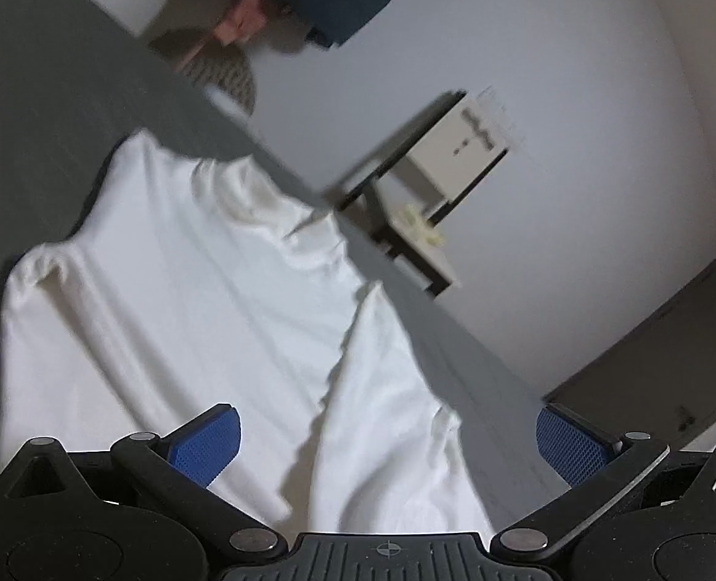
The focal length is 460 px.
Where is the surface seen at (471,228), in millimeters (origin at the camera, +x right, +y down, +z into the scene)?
(526, -290, 2110)

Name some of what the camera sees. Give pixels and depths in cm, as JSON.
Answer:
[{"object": "white chair", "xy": [451, 166], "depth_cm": 184.7}, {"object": "white turtleneck shirt", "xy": [192, 301], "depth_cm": 29.3}]

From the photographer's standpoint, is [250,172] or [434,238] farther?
[434,238]

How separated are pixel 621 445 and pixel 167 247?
29.5cm

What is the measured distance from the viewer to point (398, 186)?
1.872 m

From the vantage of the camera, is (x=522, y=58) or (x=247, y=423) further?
(x=522, y=58)

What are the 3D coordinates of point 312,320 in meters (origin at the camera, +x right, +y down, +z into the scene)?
(-0.041, 0.027, 0.420)

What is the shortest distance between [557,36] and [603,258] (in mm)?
1312

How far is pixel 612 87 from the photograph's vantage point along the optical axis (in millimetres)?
1779

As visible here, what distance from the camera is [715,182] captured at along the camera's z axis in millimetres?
2195

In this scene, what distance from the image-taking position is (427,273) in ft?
5.296

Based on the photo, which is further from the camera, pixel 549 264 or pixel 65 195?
pixel 549 264

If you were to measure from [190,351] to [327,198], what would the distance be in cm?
169.0

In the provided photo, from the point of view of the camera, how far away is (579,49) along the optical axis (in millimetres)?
1655

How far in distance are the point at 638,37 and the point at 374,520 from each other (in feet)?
7.475

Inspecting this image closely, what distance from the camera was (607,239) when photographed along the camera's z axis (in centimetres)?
230.2

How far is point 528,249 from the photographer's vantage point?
224.0 centimetres

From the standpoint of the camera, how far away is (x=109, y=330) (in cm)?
20.9
